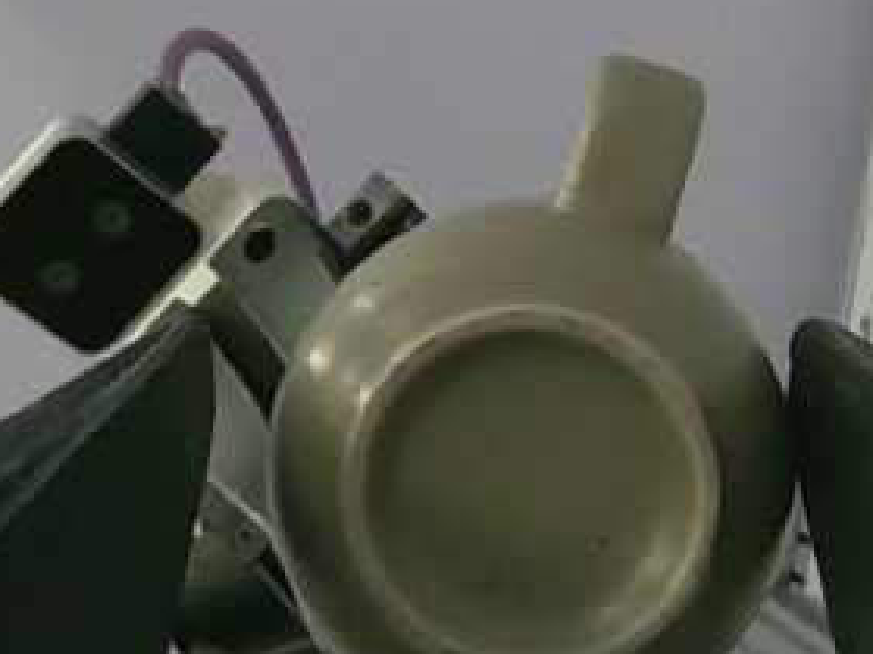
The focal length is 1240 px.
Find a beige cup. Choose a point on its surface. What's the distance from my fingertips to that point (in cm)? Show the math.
Where the fingertips would meet: at (498, 348), depth: about 14.9 cm
Beige cup: at (530, 445), depth: about 12.8 cm
Ahead = object depth - fingertip depth = 12.8 - 14.9 = -2.1 cm
Right of the fingertips: about 0.4 cm
Down from the fingertips: about 0.8 cm
Straight-line distance = sqrt(ahead^2 + right^2 + down^2) = sqrt((-2.1)^2 + 0.4^2 + 0.8^2) = 2.3 cm
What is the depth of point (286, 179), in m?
0.797
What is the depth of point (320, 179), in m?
0.804
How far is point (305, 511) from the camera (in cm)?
13.3
